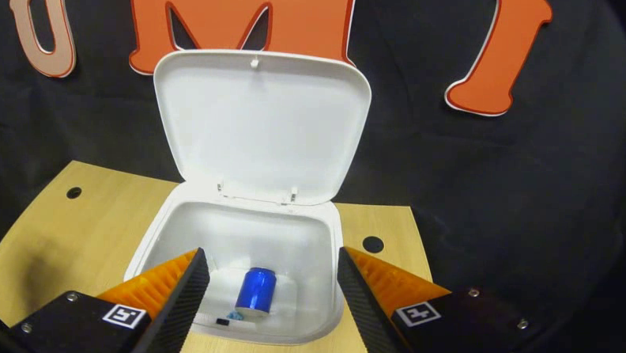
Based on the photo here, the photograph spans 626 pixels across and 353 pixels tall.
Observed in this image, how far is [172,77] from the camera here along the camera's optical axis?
16.9 cm

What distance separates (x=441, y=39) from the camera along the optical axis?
26.1cm

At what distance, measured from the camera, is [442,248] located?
2.051 feet

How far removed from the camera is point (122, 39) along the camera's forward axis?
0.23m

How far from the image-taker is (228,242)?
356 millimetres

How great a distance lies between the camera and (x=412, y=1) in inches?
8.65

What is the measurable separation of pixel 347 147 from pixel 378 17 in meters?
0.19

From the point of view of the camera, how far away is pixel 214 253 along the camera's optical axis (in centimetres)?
37.9

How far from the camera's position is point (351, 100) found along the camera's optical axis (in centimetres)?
19.3

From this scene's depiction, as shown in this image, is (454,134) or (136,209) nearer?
(454,134)

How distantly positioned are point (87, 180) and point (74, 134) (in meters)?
0.17

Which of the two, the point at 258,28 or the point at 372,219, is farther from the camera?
the point at 372,219

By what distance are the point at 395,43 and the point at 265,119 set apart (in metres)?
0.21

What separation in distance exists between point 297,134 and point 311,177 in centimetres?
6.3

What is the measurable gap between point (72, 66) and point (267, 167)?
42.1cm

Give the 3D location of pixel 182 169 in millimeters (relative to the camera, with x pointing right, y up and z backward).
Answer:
(-148, 6, -262)

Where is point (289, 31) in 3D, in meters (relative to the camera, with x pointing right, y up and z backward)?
(-0.021, 0.193, -0.254)

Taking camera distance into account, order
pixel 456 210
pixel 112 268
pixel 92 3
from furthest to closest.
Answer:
pixel 456 210 > pixel 112 268 > pixel 92 3

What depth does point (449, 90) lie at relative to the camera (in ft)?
1.08

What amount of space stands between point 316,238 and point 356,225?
0.905 ft

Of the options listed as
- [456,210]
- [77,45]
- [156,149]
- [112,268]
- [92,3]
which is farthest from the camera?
[456,210]

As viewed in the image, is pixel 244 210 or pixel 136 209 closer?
pixel 244 210

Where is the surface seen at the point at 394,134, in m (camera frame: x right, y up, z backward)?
(0.141, 0.075, -0.411)
